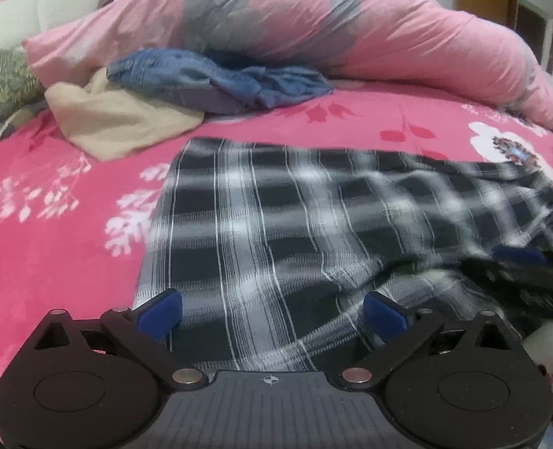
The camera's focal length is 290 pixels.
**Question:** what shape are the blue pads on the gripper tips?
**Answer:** They're rounded, like smooth ovals.

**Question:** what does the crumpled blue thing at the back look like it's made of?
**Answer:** denim-like fabric

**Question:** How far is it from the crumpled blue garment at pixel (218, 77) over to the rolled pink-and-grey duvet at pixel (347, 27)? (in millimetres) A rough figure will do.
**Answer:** 299 mm.

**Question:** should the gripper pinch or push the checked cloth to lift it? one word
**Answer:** Pinch

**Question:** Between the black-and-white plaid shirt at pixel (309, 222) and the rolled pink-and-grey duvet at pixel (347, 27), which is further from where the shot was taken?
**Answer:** The rolled pink-and-grey duvet.

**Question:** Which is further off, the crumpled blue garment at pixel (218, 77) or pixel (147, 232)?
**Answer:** The crumpled blue garment at pixel (218, 77).

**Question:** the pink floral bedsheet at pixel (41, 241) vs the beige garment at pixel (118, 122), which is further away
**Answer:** The beige garment.

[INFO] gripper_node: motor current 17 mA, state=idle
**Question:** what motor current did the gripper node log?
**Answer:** The gripper node logged a motor current of 17 mA.

